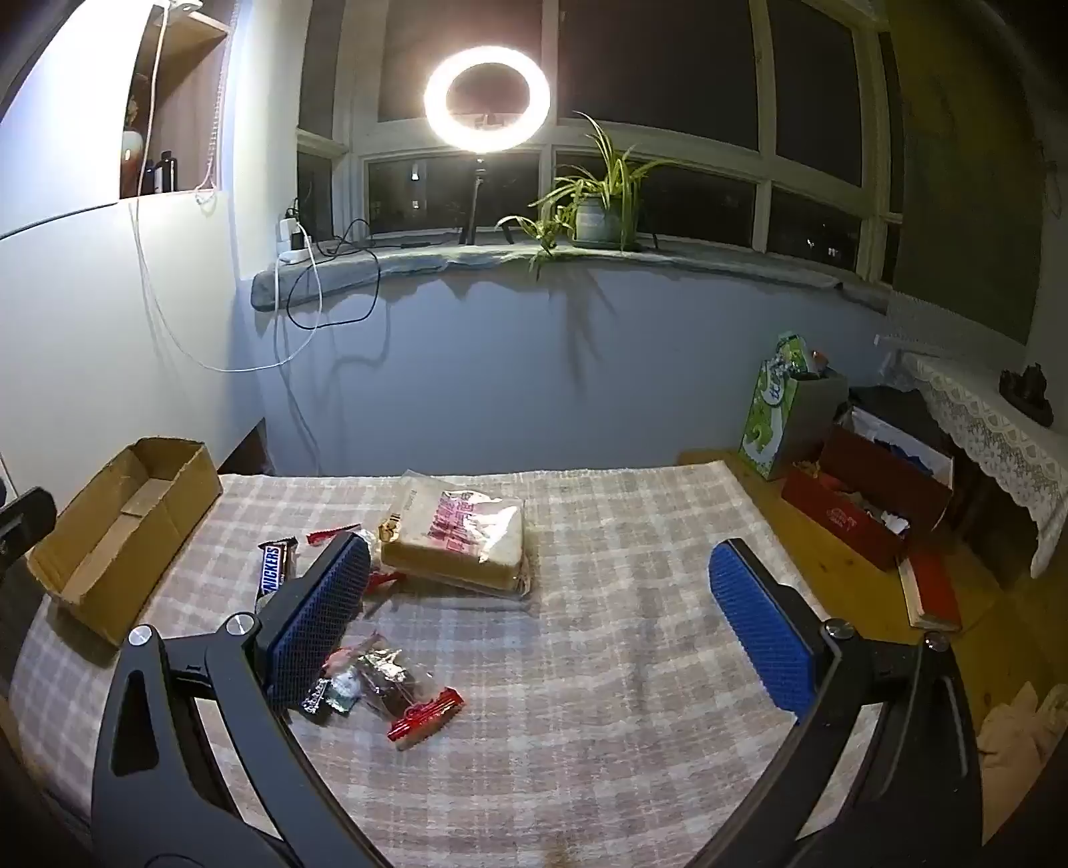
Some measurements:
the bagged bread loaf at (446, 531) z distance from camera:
295 millimetres.
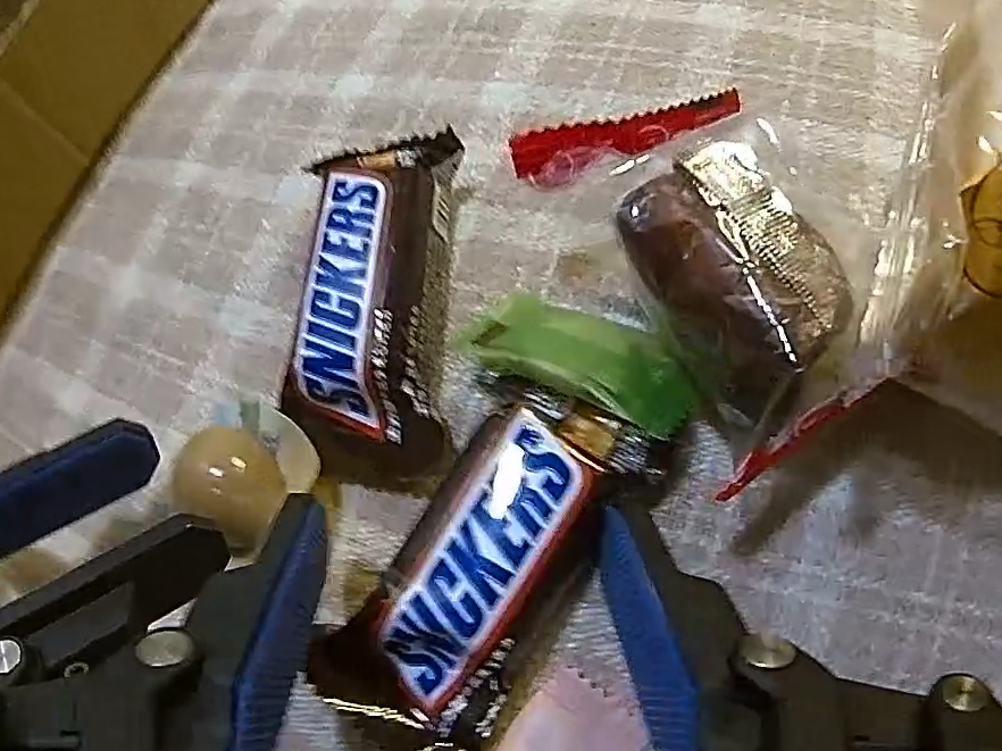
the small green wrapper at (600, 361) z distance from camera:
124 millimetres.
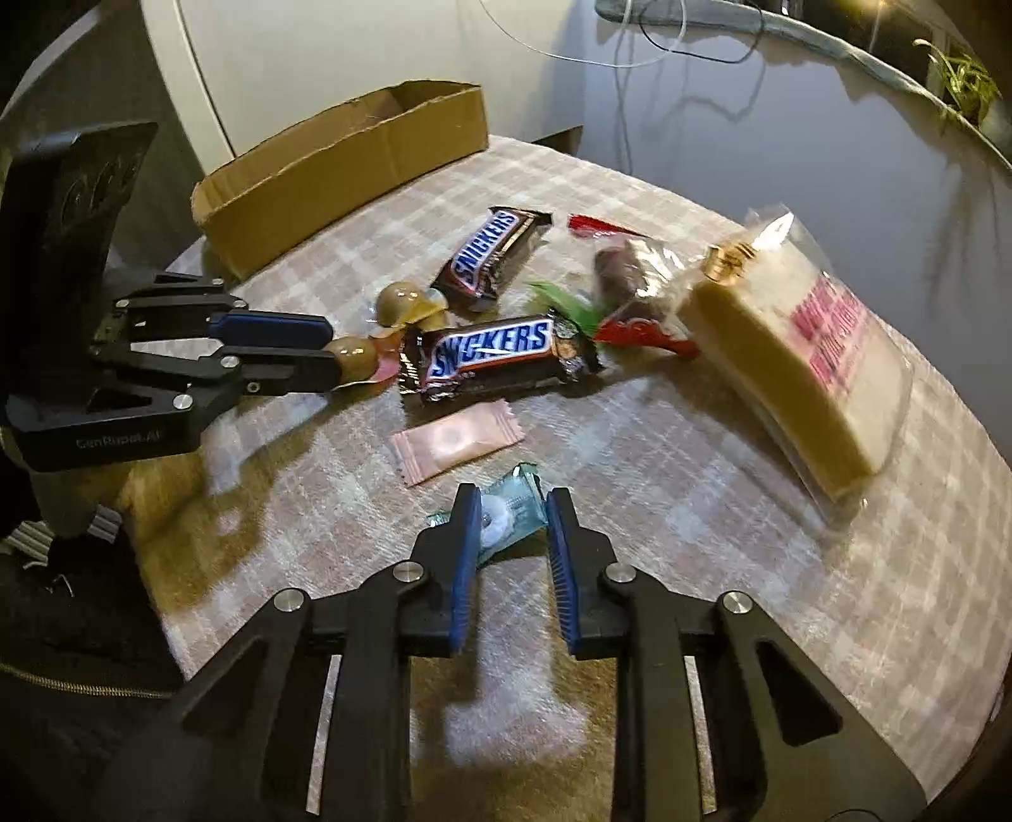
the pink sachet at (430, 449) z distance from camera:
144 millimetres.
